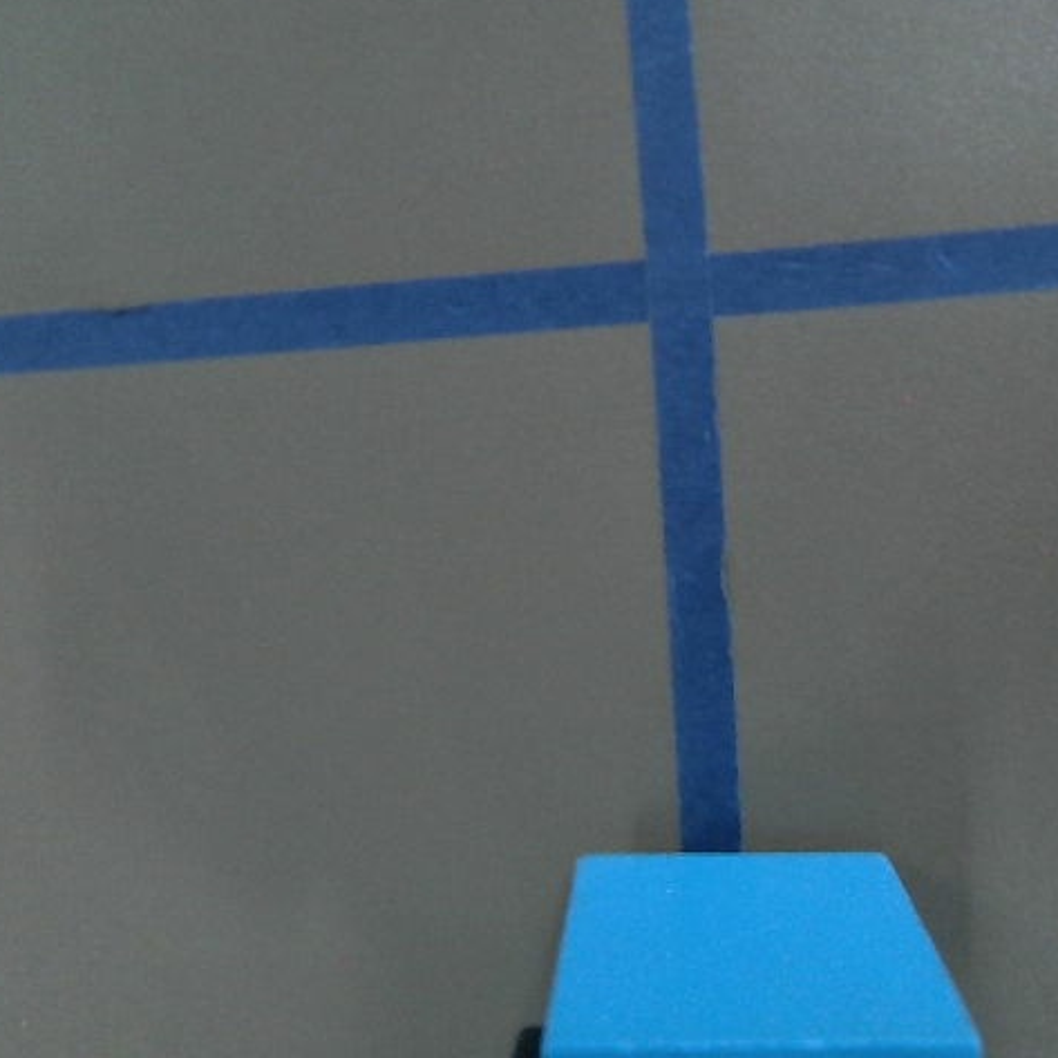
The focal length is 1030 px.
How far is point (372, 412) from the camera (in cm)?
17.2
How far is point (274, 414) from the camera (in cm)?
17.4
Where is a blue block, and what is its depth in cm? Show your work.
Location: (745, 956)
Edge pixels: (560, 955), (938, 955)
Apparent size = 938 - 560 = 378 px
Real size ≈ 4.3 cm
Depth = focal length · real size / apparent size = 1030 · 4.3 / 378 = 11.7 cm
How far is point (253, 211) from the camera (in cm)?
17.3
